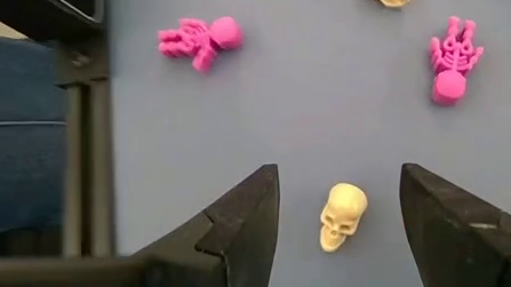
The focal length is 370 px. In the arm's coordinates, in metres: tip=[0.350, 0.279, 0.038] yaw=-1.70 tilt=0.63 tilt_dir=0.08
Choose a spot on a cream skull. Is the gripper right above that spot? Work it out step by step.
Cream skull: pixel (346, 205)
Where the gripper would land: (347, 190)
Offset right in the picture: about 0.000 m
Offset up in the picture: about -0.006 m
Picture right, in the arm's axes = (cos(yaw), sin(yaw)) = (cos(-1.70), sin(-1.70)) = (-0.129, -0.992)
Picture up, in the arm's axes = (-sin(yaw), cos(yaw)) = (0.992, -0.129)
Move = offset right * picture right + offset up * picture up = 0.000 * (-0.129, -0.992) + (-0.006) * (0.992, -0.129) = (-0.006, 0.001) m
New position = tip + move = (0.350, 0.279) + (-0.006, 0.001) = (0.344, 0.280) m
Length of the move = sqrt((-0.006)^2 + 0.001^2) = 0.006 m
Lined up (within 0.02 m)? 0.006 < 0.02, so yes
